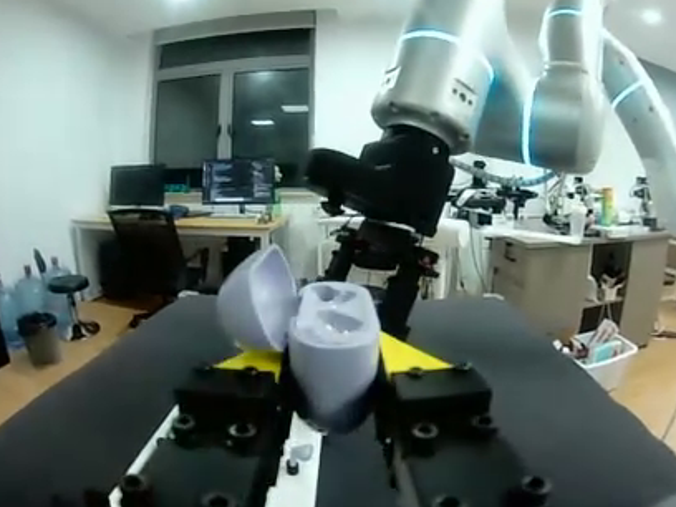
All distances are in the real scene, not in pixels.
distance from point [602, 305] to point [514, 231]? That's roughly 0.67 m.
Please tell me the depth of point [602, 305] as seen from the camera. It's 1.44 m away.
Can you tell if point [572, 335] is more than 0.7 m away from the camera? Yes
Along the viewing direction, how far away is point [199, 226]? Estimated at 2.09 m.
